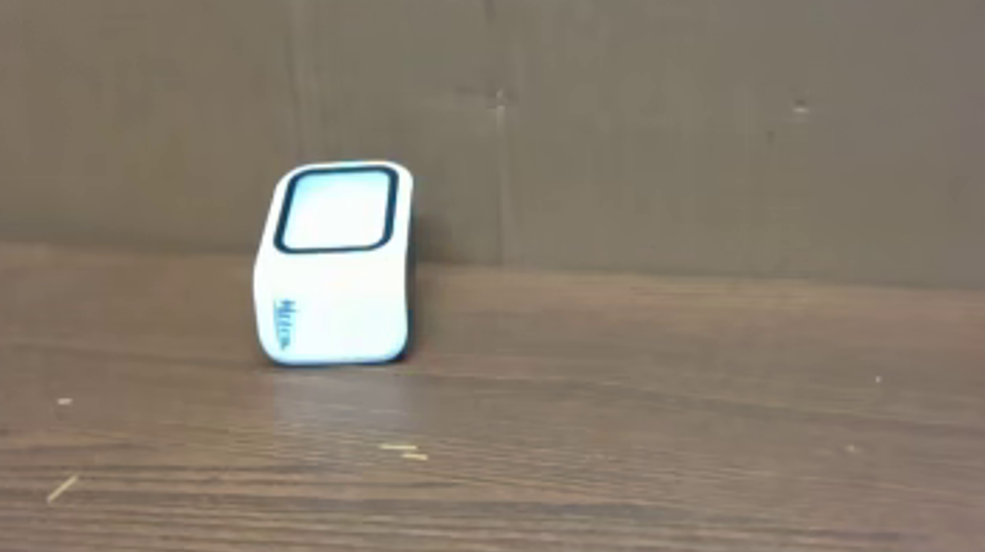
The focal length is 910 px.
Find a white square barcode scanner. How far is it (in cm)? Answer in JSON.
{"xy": [330, 269], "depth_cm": 52.8}
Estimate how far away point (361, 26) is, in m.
0.627
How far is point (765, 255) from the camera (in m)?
0.607
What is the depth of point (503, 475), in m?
0.434
